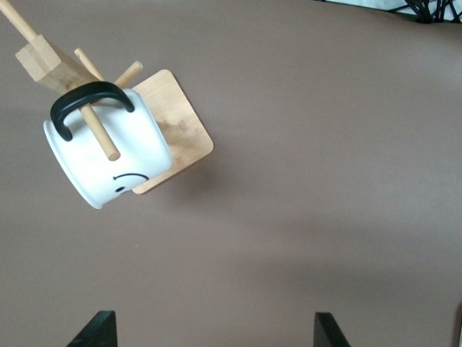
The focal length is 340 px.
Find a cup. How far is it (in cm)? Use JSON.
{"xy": [100, 180], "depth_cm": 29.8}
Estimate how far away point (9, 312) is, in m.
0.598
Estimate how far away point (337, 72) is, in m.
0.581
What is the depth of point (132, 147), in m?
0.295
